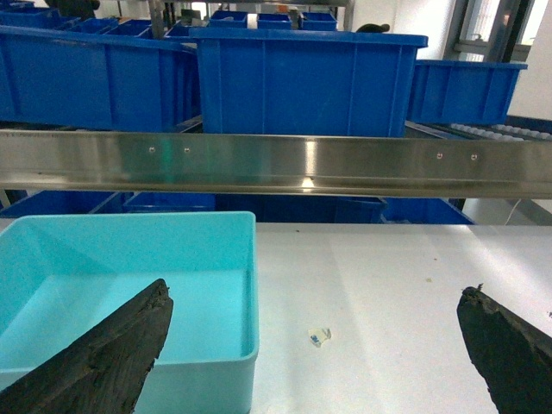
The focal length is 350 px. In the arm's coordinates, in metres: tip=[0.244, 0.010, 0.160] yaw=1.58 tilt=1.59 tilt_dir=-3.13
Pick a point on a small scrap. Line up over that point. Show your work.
Small scrap: at (319, 337)
Going straight down, the gripper lands: below the image
Gap right in the image ≈ 0.034 m
Gap up in the image ≈ 0.217 m
Image right, in the arm's axes = (cos(yaw), sin(yaw)) = (cos(1.58), sin(1.58)) = (-0.009, 1.000)
Image up, in the arm's axes = (-sin(yaw), cos(yaw)) = (-1.000, -0.009)
Move = gap right * image right + gap up * image up = 0.034 * (-0.009, 1.000) + 0.217 * (-1.000, -0.009) = (-0.217, 0.032) m
New position = tip + move = (0.244, 0.010) + (-0.217, 0.032) = (0.027, 0.042) m
Distance to move = sqrt((-0.217)^2 + 0.032^2) = 0.219 m
Already lined up (within 0.02 m)? 0.219 >= 0.02, so no
